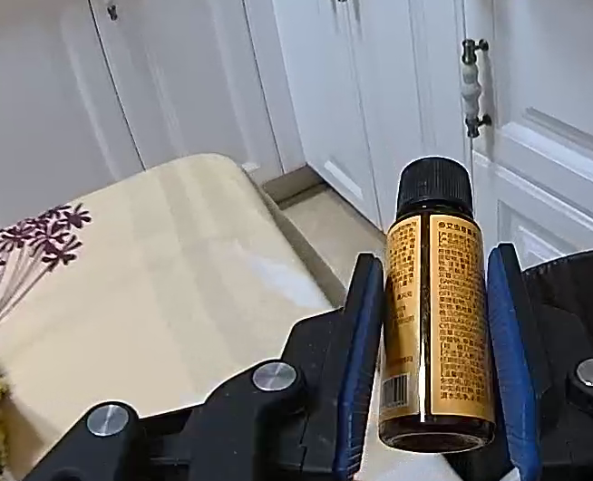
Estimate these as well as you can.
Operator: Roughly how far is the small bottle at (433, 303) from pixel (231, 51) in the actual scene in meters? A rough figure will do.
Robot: 1.04 metres
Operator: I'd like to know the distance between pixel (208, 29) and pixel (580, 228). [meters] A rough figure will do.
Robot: 0.79 metres
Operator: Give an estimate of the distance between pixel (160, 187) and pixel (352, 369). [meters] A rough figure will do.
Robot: 0.27 metres
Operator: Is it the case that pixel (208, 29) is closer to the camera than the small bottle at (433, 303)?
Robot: No
